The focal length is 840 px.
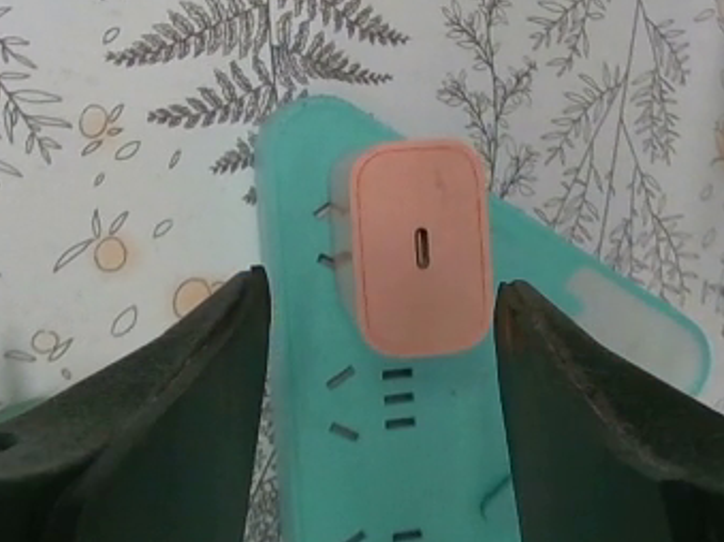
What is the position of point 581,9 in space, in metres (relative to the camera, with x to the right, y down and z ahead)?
(0.070, -0.084, 0.260)

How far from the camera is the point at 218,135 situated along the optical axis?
0.734ft

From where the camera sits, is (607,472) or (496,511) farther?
(496,511)

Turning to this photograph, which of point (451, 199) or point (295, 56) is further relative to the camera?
point (295, 56)

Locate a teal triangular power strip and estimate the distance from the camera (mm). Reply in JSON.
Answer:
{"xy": [408, 491], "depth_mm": 216}

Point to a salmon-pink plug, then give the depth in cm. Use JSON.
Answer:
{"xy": [423, 246], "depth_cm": 16.6}

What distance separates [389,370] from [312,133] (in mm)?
61

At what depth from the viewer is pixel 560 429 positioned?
0.305 ft

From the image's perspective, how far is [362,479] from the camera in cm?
21.4

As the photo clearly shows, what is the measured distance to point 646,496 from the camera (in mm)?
63

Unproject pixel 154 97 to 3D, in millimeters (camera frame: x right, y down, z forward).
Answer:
(-54, -45, 216)

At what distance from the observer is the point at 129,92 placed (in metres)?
0.214

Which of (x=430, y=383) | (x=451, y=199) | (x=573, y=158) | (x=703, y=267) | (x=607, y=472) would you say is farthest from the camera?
(x=703, y=267)

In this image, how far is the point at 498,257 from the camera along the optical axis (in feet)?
0.692

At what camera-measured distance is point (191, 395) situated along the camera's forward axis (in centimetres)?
9.4

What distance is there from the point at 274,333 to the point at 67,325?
55mm

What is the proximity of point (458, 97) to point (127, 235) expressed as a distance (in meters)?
0.103

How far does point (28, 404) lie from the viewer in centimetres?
21.5
